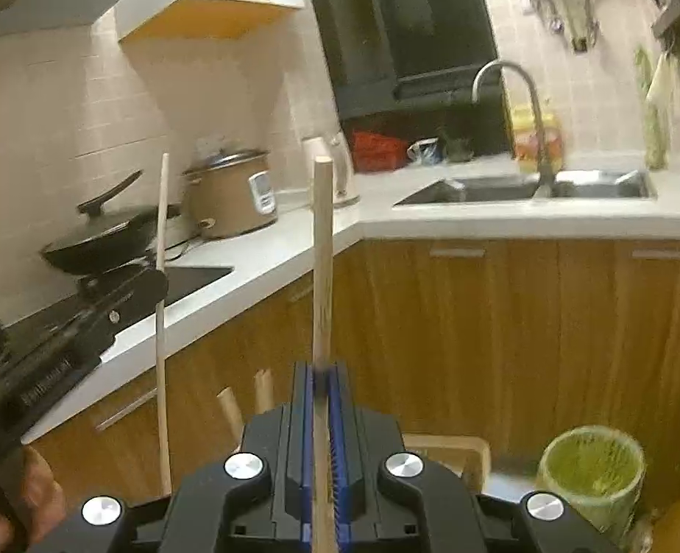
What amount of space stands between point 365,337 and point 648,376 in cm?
79.0

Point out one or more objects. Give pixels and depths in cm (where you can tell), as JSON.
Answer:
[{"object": "wooden holder", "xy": [459, 456], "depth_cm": 29.7}, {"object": "rice cooker", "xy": [231, 195], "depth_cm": 128.3}, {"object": "green bin", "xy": [592, 471], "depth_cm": 102.0}, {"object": "sink", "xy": [529, 188]}, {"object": "wok", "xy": [102, 243], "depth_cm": 84.6}, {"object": "thicker wooden stick", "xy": [323, 247]}]

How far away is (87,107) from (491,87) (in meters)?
1.340

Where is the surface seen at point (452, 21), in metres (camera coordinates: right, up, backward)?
(0.418, 0.925, -1.433)

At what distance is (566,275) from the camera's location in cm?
95.5

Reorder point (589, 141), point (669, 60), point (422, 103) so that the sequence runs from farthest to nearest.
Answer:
point (422, 103)
point (589, 141)
point (669, 60)

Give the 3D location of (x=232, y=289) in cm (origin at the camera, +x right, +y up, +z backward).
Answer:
(-20.4, -2.5, -84.9)

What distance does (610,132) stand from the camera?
4.063 ft

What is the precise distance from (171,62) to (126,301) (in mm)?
1430

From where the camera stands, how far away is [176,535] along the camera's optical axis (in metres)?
0.061

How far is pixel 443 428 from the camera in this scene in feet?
4.387

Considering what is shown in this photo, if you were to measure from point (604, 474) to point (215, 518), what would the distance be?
1287mm

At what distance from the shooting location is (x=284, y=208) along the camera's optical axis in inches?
62.87

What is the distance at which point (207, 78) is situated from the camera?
1.467m

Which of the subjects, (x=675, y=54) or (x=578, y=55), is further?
(x=578, y=55)

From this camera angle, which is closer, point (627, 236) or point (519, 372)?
point (627, 236)

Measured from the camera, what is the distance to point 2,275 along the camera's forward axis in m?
0.935

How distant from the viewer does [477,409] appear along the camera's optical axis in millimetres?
1236
